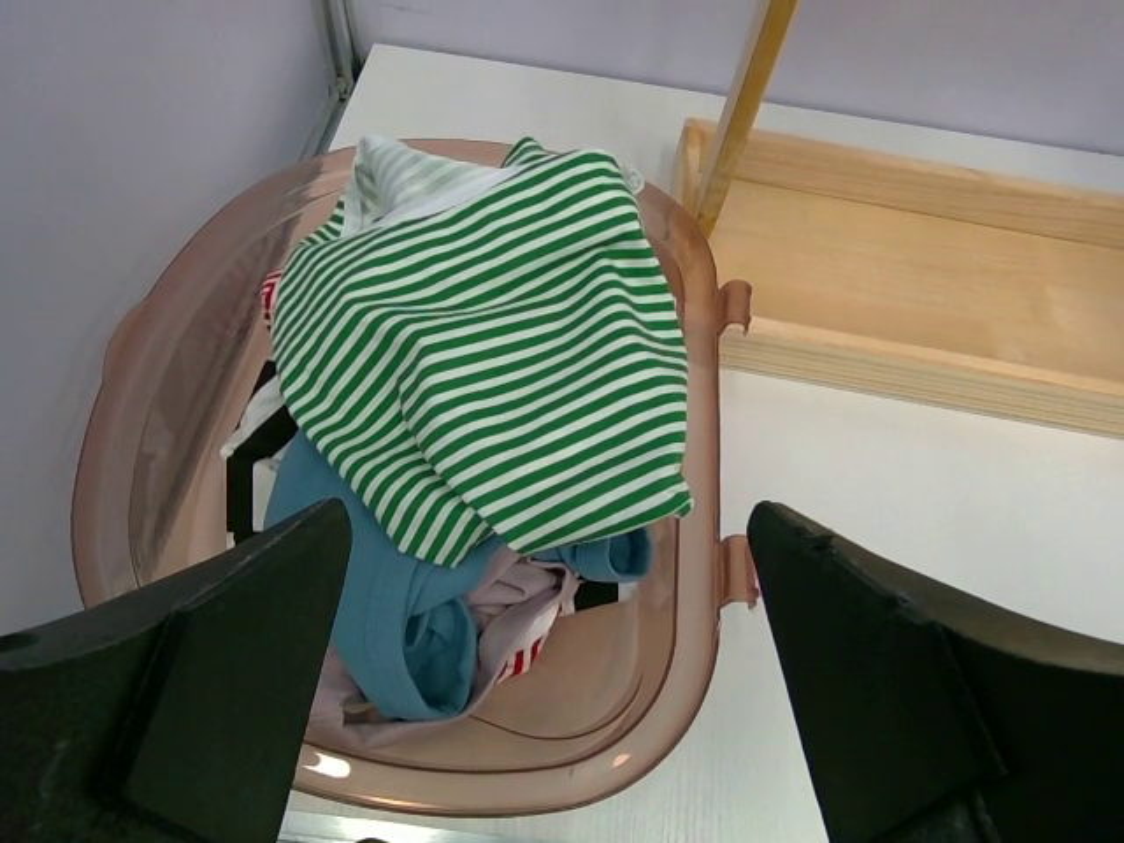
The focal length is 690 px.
Camera-to-blue garment at pixel (404, 633) range (centimetres)? A rough figure will do. Answer in a sentence.
The z-distance from the camera to the blue garment at pixel (404, 633) is 34 cm.
At what distance from the camera does the striped cloth at pixel (482, 355) appear (centimetres)? A rough figure will do. Answer in a sentence.
The striped cloth at pixel (482, 355) is at a depth of 32 cm.
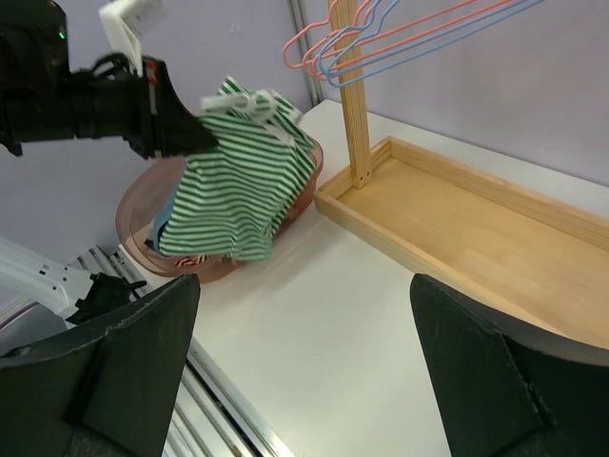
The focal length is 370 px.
Camera-to-striped cloth at pixel (240, 186) range (centimetres)? A rough figure will do. Answer in a sentence.
The z-distance from the camera to the striped cloth at pixel (240, 186) is 50 cm.
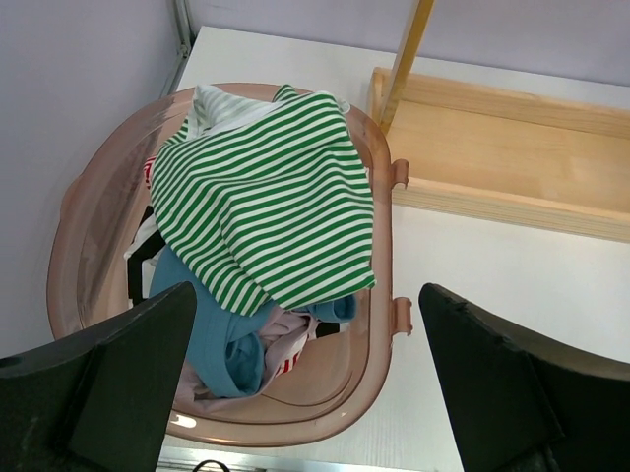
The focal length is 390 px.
Camera-to-blue garment at pixel (226, 351) range (centimetres)? A rough figure will do. Answer in a sentence.
The z-distance from the camera to the blue garment at pixel (226, 351) is 37 cm.
